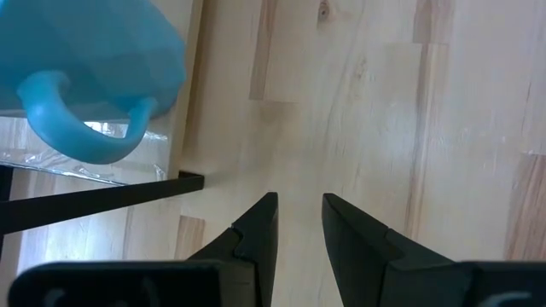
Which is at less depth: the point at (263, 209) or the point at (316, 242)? point at (263, 209)
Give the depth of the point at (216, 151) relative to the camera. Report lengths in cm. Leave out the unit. 21.3
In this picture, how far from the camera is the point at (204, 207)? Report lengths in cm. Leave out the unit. 21.4
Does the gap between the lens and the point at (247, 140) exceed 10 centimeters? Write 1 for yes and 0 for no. 1
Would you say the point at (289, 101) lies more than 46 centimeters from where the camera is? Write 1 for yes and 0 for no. 0
